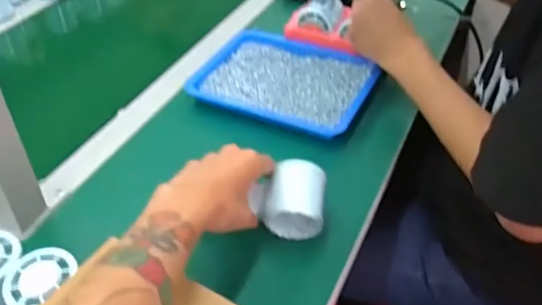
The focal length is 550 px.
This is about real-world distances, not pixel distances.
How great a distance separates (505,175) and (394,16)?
241 millimetres

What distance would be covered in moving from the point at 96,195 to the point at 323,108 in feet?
0.94

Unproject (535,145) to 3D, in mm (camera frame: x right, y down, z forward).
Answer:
(234, -7, 485)

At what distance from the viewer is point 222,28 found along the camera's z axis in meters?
0.86

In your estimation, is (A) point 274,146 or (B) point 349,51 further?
(B) point 349,51

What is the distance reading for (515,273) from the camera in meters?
0.64

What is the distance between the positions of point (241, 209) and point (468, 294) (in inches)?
13.81

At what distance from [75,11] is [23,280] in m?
0.69

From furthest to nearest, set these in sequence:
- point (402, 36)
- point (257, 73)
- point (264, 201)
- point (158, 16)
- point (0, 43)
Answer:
point (158, 16) > point (0, 43) > point (257, 73) > point (402, 36) > point (264, 201)

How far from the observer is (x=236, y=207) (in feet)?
1.54

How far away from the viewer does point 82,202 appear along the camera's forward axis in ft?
1.95

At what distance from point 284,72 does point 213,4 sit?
1.24 meters

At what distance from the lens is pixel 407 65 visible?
62.6 cm

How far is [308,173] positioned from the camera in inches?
20.81

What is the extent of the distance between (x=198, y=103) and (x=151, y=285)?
1.337 ft

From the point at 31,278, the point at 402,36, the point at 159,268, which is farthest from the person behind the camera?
the point at 402,36

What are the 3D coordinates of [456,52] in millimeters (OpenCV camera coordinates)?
(339, -182, 996)

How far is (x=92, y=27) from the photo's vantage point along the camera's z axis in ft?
5.05

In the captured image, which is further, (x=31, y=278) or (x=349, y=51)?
(x=349, y=51)

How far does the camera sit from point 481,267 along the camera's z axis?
0.66m

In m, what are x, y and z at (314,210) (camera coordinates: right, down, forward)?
(0.041, 0.055, 0.517)

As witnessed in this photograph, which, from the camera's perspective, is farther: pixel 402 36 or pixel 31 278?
pixel 402 36

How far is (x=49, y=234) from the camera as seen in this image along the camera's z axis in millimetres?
567
